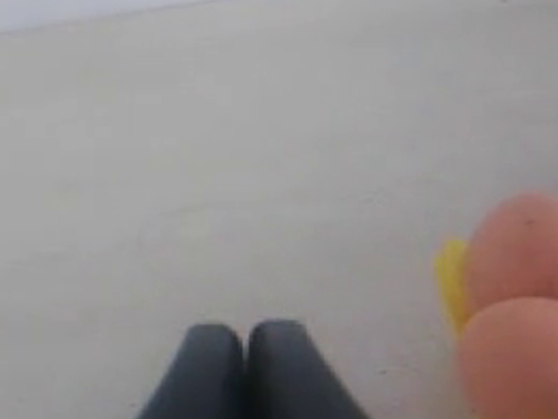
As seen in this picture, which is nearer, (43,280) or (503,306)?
(503,306)

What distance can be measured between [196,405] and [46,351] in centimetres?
33.3

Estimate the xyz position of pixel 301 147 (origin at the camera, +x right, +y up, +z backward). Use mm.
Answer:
(11, 30, -514)

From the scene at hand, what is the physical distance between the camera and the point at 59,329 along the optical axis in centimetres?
42.4

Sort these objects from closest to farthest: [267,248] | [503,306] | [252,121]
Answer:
1. [503,306]
2. [267,248]
3. [252,121]

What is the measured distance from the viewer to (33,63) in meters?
0.63

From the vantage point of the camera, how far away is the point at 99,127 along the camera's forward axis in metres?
0.56

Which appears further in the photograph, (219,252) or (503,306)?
(219,252)

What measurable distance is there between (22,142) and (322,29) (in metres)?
0.19

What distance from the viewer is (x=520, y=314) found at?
0.31 metres

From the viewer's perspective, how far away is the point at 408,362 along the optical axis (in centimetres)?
38.1

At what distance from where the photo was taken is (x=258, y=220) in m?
0.47

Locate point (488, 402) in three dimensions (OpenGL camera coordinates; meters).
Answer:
(0.060, -0.055, -0.308)

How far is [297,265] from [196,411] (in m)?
0.34

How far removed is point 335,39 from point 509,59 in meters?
0.10

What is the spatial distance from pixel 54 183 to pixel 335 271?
161mm

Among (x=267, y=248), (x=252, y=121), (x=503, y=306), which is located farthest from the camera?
(x=252, y=121)

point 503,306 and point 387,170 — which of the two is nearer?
point 503,306

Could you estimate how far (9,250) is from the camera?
472mm

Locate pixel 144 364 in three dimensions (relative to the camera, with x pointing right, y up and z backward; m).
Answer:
(-0.051, -0.059, -0.403)

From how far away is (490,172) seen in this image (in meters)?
0.48

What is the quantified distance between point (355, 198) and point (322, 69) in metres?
0.13

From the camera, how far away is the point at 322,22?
24.95 inches
